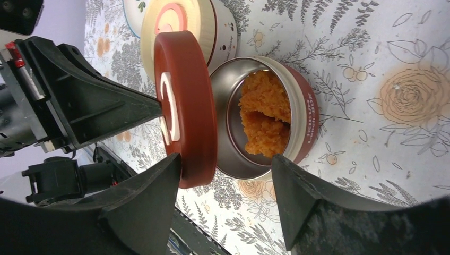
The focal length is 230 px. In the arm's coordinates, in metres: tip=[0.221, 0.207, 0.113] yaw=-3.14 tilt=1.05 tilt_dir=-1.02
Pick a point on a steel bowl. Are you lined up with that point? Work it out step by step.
Steel bowl: at (242, 166)
Where the gripper would land if it went straight down: (225, 158)
Offset right in the picture ≈ -0.050 m (as if seen from straight overhead; perspective puts the point's pixel right of the landing spot)
Offset up in the picture ≈ -0.023 m
Picture right, in the arm's axes = (cos(yaw), sin(yaw)) = (cos(-3.14), sin(-3.14)) = (-1.000, -0.002)
Picture up, in the arm's axes = (-sin(yaw), cos(yaw)) = (0.002, -1.000)
Move = offset right × picture right + offset up × picture up = -0.050 × (-1.000, -0.002) + (-0.023) × (0.002, -1.000) = (0.050, 0.023) m
New position = tip + move = (0.221, 0.207) + (0.050, 0.023) = (0.271, 0.230) m
Length of the move = √(0.050² + 0.023²) = 0.055 m
Lined up (within 0.02 m)? 0.055 ≥ 0.02, so no
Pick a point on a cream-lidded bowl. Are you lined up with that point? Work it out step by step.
Cream-lidded bowl: at (202, 17)
Where the gripper would land if it went straight down: (225, 158)
Offset right in the picture ≈ -0.071 m
Offset up in the picture ≈ 0.125 m
Picture right, in the arm's axes = (cos(yaw), sin(yaw)) = (cos(-3.14), sin(-3.14)) = (-1.000, -0.002)
Picture up, in the arm's axes = (-sin(yaw), cos(yaw)) = (0.002, -1.000)
Move = offset right × picture right + offset up × picture up = -0.071 × (-1.000, -0.002) + 0.125 × (0.002, -1.000) = (0.071, -0.125) m
New position = tip + move = (0.221, 0.207) + (0.071, -0.125) = (0.292, 0.082) m
Length of the move = √(0.071² + (-0.125)²) = 0.144 m
Lined up (within 0.02 m)? 0.144 ≥ 0.02, so no
